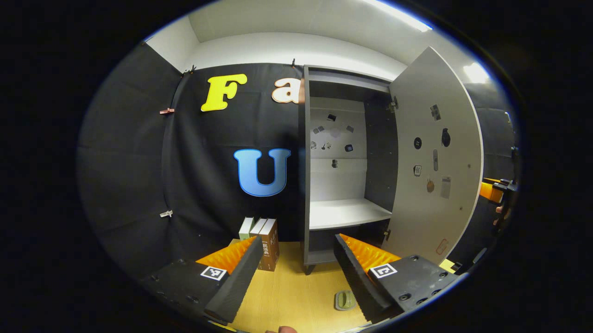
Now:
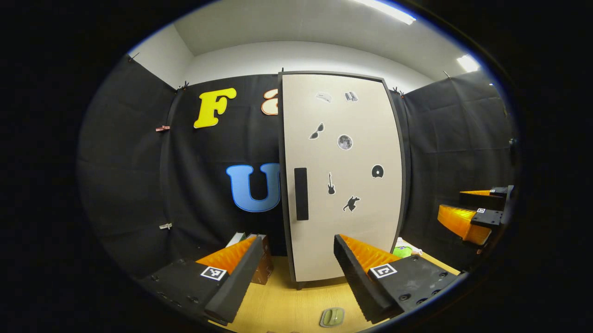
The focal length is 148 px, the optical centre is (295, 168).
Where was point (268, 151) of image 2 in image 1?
[278, 137]
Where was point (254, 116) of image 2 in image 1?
[264, 103]
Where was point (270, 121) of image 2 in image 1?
[280, 109]
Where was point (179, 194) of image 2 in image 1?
[181, 179]
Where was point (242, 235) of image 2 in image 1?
[251, 220]
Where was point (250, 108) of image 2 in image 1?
[261, 94]
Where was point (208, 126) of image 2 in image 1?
[216, 110]
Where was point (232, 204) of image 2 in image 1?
[238, 189]
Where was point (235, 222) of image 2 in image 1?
[241, 207]
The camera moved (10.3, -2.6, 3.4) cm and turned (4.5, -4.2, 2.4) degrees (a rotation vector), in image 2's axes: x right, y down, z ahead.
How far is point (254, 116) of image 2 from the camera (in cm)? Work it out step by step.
Match in image 1: (264, 103)
Lens distortion: too large to triangulate
Depth by eye ≈ 81.6 cm
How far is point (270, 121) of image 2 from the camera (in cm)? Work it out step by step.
Match in image 1: (280, 109)
Lens distortion: too large to triangulate
Depth by eye ≈ 82.9 cm
